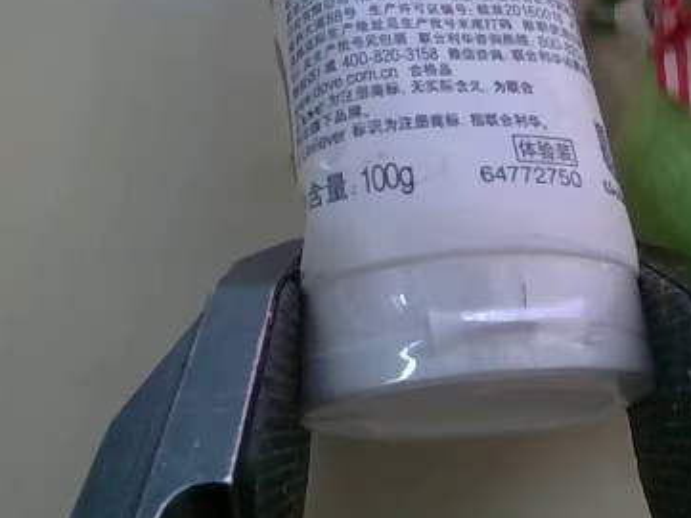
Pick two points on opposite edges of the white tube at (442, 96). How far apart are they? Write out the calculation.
Physical size ~ 3.8 cm
Edge pixels: (290, 112), (593, 82)
Size in pixels = sqrt((593 - 290)**2 + (112 - 82)**2) = 304 px
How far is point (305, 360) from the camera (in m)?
0.079
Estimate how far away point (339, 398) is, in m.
0.074
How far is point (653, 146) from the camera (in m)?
0.112
